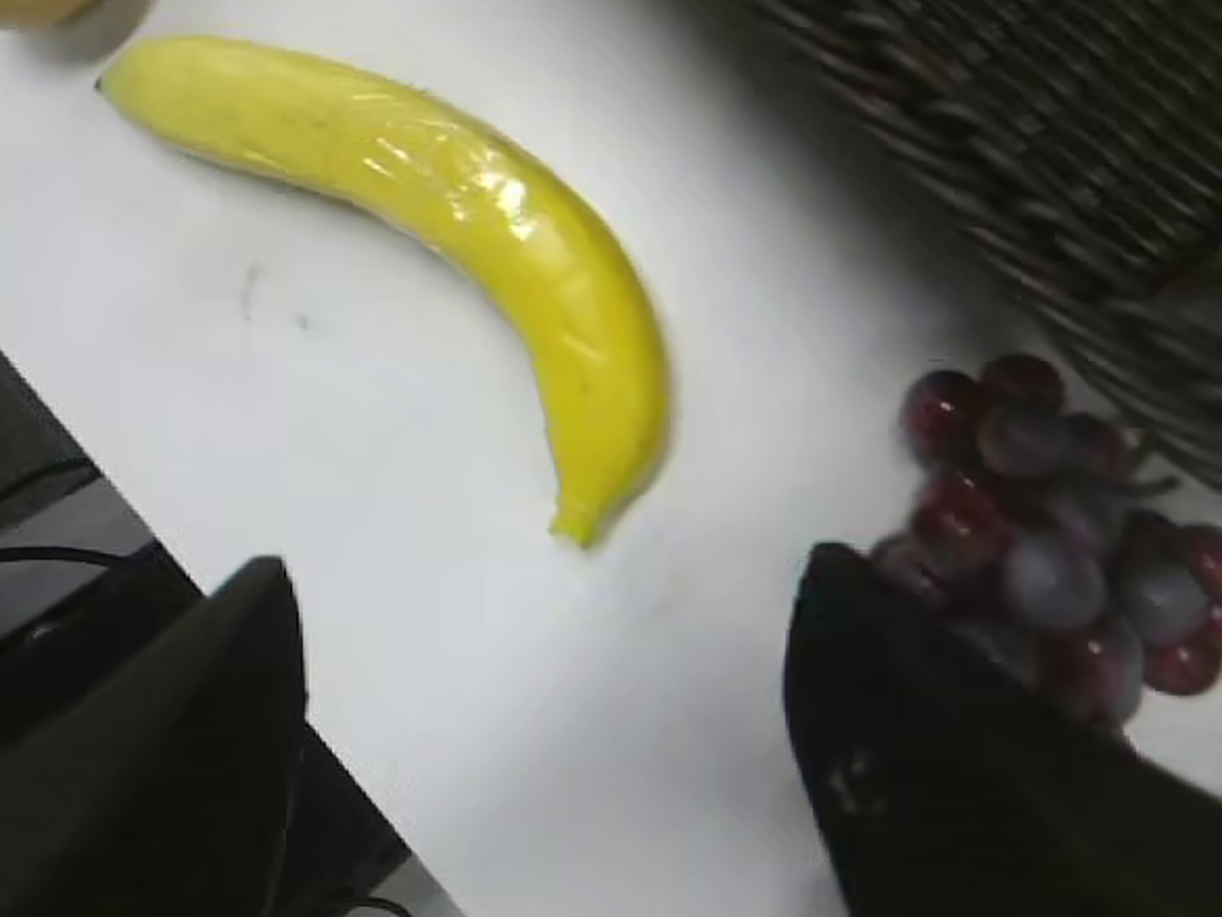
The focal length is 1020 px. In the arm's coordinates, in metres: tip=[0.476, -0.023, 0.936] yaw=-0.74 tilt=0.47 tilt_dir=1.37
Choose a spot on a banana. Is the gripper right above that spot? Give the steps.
Banana: pixel (471, 189)
Spot straight below the gripper: (682, 506)
Gap right in the picture ≈ -0.046 m
Gap up in the picture ≈ 0.077 m
Picture right, in the arm's axes = (cos(yaw), sin(yaw)) = (cos(-0.74), sin(-0.74)) = (0.738, -0.674)
Picture up, in the arm's axes = (-sin(yaw), cos(yaw)) = (0.674, 0.738)
Move = gap right × picture right + gap up × picture up = -0.046 × (0.738, -0.674) + 0.077 × (0.674, 0.738) = (0.018, 0.088) m
New position = tip + move = (0.476, -0.023) + (0.018, 0.088) = (0.494, 0.065) m
Length of the move = √(0.018² + 0.088²) = 0.090 m
Lined up (within 0.02 m)? 0.090 ≥ 0.02, so no
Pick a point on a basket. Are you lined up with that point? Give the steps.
Basket: pixel (1055, 128)
Spot straight below the gripper: (682, 506)
Gap right in the picture ≈ 0.085 m
Gap up in the picture ≈ 0.089 m
Picture right, in the arm's axes = (cos(yaw), sin(yaw)) = (cos(-0.74), sin(-0.74)) = (0.738, -0.674)
Picture up, in the arm's axes = (-sin(yaw), cos(yaw)) = (0.674, 0.738)
Move = gap right × picture right + gap up × picture up = 0.085 × (0.738, -0.674) + 0.089 × (0.674, 0.738) = (0.123, 0.008) m
New position = tip + move = (0.476, -0.023) + (0.123, 0.008) = (0.599, -0.015) m
Length of the move = √(0.123² + 0.008²) = 0.123 m
Lined up (within 0.02 m)? 0.123 ≥ 0.02, so no
